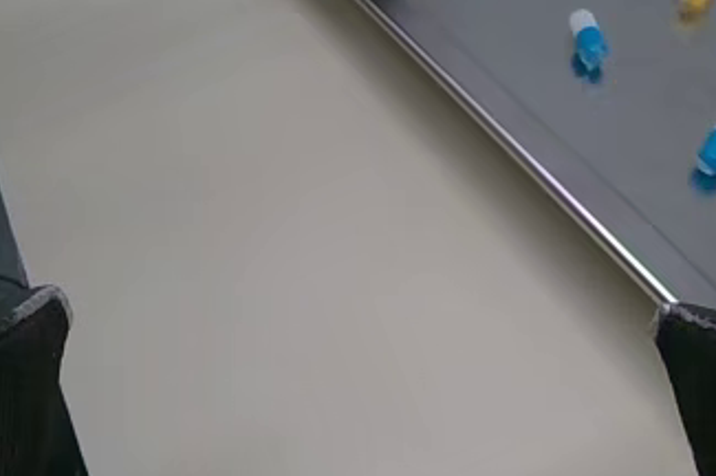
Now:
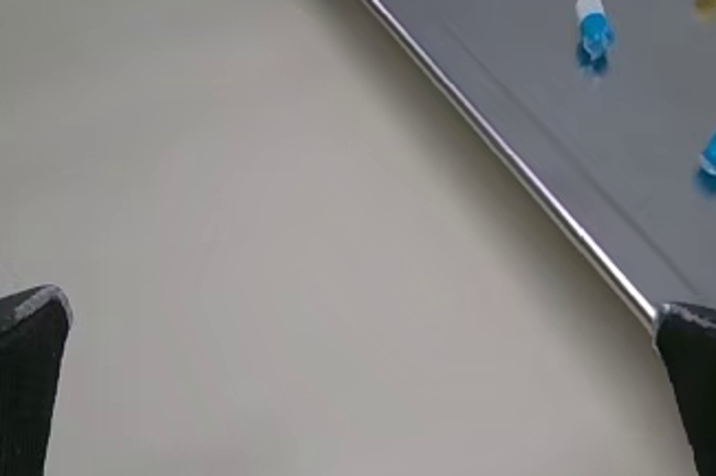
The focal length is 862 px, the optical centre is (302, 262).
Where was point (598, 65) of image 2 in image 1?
[593, 75]
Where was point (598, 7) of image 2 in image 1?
[591, 21]
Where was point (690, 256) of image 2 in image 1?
[693, 249]
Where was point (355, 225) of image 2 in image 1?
[381, 230]
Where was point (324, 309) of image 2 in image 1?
[360, 308]
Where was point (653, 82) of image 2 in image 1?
[646, 90]
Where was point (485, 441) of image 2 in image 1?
[521, 424]
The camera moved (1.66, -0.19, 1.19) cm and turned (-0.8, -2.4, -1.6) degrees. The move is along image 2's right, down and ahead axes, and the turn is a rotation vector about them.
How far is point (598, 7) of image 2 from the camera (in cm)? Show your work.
In image 1: (591, 21)
Lens distortion: small
Corrected for the turn = (591, 21) rotated by (0.8, 2.4, 1.6) degrees = (640, 13)
Disparity in x = 640 - 598 = 42 px
Pixels from centre = 640 - 302 = 338 px
Depth = (focal length * move right - pixels from centre * move ahead) / disparity = (862 * 1.66 - 338 * 1.19) / 42 = (1430.92 - 402.22) / 42 = 1028.7 / 42 = 24.5 cm
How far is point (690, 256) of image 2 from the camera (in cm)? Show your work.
In image 1: (693, 249)
Lens distortion: small
Corrected for the turn = (693, 249) rotated by (0.8, 2.4, 1.6) degrees = (738, 248)
Disparity in x = 738 - 690 = 48 px
Pixels from centre = 738 - 302 = 436 px
Depth = (focal length * move right - pixels from centre * move ahead) / disparity = (862 * 1.66 - 436 * 1.19) / 48 = (1430.92 - 518.84) / 48 = 912.08 / 48 = 19.0 cm
